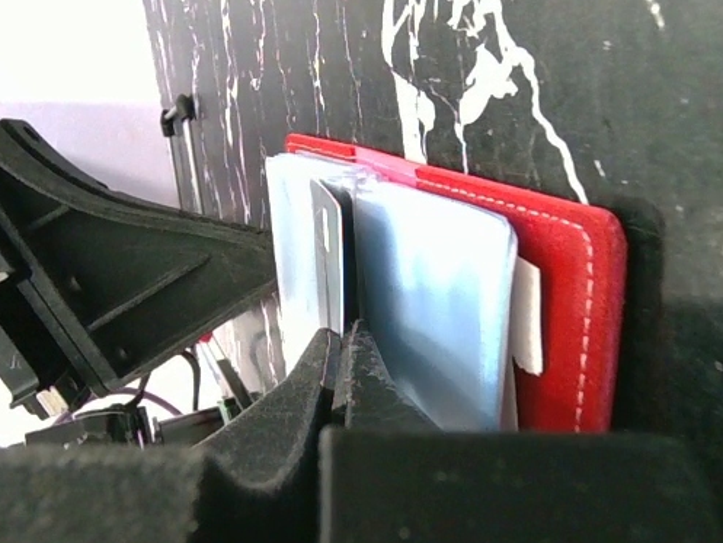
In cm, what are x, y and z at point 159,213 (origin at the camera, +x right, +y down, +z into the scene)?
(-7.1, -2.0, 22.3)

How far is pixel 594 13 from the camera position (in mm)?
87

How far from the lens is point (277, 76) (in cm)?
23.8

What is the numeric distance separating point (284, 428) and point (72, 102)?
26.82 inches

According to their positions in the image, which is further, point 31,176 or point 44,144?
point 44,144

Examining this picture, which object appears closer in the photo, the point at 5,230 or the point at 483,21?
the point at 483,21

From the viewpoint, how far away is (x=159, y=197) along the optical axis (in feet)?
2.346

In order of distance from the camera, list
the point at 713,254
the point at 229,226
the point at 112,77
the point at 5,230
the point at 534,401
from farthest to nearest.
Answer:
the point at 112,77, the point at 229,226, the point at 5,230, the point at 534,401, the point at 713,254

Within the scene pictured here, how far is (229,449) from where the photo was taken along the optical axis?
77 millimetres

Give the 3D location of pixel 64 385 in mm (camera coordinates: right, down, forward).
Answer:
(-97, 37, 208)

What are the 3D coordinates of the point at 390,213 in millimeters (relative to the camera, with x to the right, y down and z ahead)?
(6, -13, 140)

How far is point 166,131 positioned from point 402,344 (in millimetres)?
508

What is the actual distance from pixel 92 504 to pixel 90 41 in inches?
28.68

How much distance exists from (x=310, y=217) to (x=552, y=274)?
9.6cm

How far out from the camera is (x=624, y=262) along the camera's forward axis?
0.089 metres

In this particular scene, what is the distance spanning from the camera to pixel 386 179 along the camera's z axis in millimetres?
152

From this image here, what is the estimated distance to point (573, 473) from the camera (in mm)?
32

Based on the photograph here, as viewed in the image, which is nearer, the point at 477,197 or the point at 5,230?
the point at 477,197

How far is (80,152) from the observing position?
26.75 inches

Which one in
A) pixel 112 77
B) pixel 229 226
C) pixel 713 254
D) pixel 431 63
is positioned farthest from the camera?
pixel 112 77

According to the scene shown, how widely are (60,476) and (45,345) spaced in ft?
0.656

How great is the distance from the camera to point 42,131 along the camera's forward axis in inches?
26.09

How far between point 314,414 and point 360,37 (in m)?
0.108
